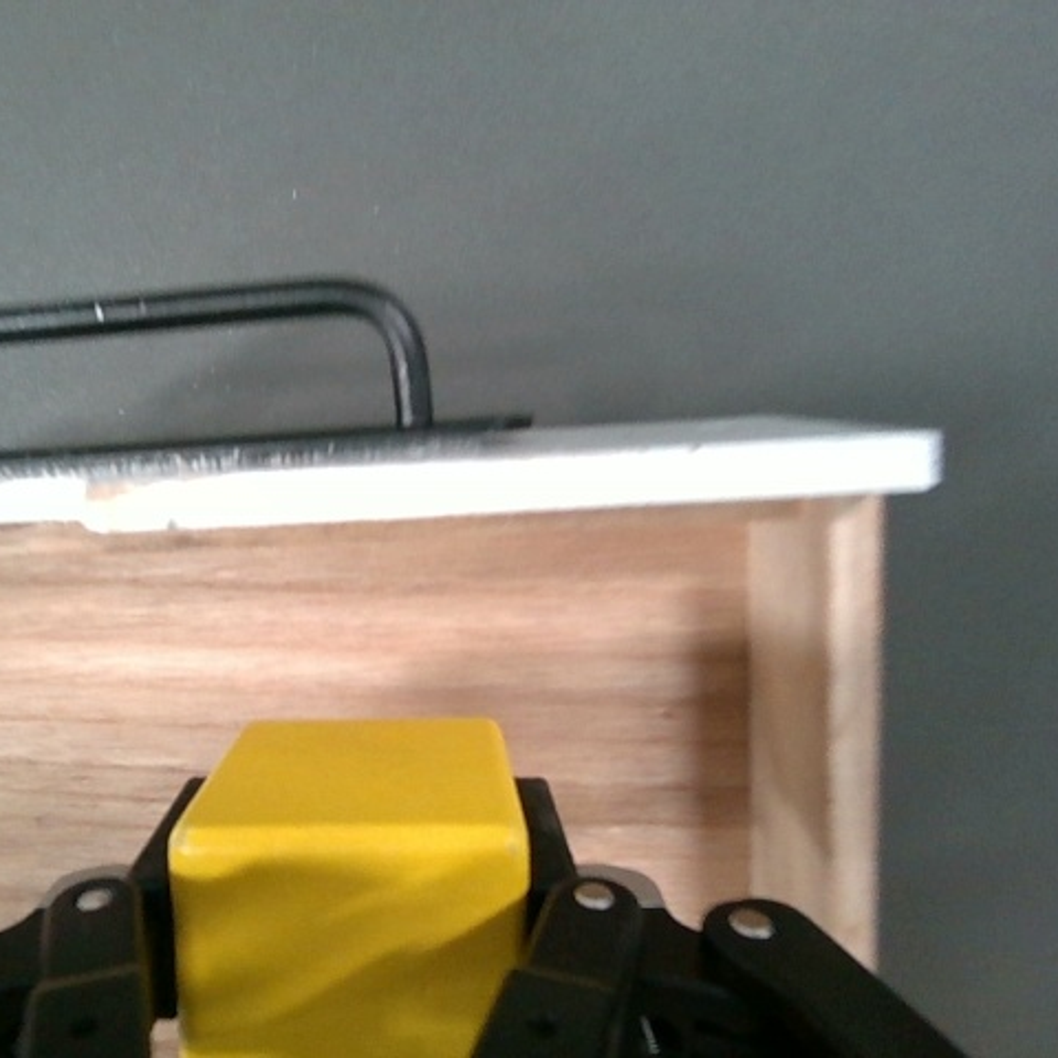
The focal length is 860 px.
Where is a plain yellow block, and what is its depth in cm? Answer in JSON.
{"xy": [351, 865], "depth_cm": 11.4}
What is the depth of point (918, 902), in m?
0.344
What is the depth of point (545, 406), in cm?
31.3
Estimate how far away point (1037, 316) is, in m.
0.296
